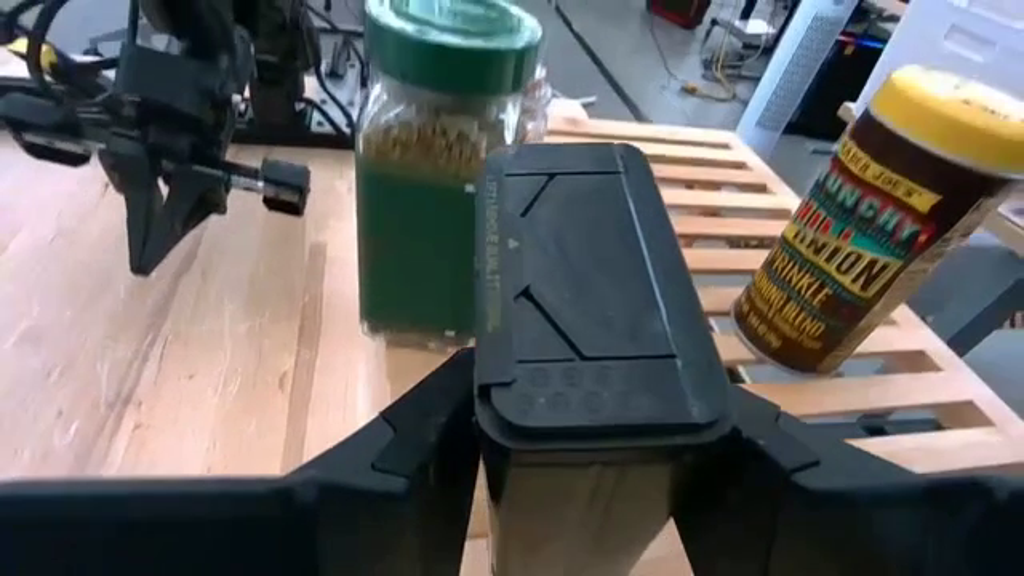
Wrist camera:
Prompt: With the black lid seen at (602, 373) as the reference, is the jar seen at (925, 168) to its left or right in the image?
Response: right

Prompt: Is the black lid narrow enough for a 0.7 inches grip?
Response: no

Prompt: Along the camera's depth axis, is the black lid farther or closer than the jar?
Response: closer

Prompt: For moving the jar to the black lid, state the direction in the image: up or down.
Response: down

